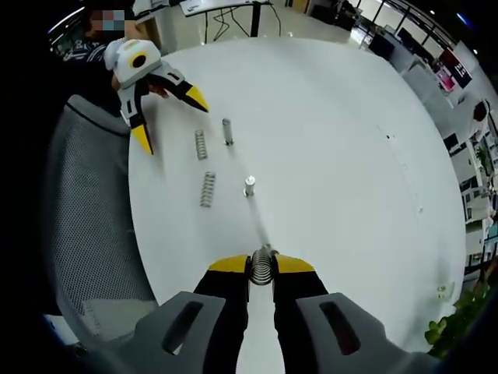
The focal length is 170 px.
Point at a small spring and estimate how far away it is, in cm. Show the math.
Location: (208, 185)
Opposite edges: (205, 206), (210, 172)
Size in pixels = √((210 − 205)² + (206 − 172)²) = 34 px
True size ≈ 5.4 cm
Depth = focal length × true size ÷ size in pixels = 170 × 5.4 ÷ 34 = 27.0 cm
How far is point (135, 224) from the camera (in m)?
0.220
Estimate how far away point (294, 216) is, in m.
0.239
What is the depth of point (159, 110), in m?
0.289
